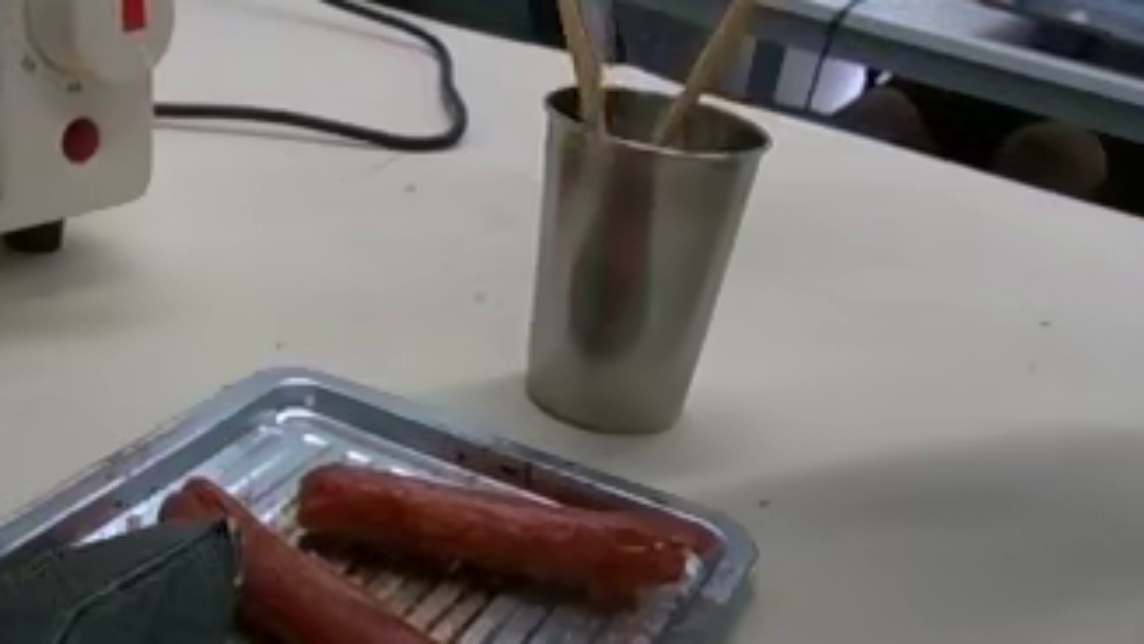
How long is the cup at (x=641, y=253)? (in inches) 4.0 inches
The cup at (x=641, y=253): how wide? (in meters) 0.053 meters
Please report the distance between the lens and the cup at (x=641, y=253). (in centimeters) 37.5 centimeters
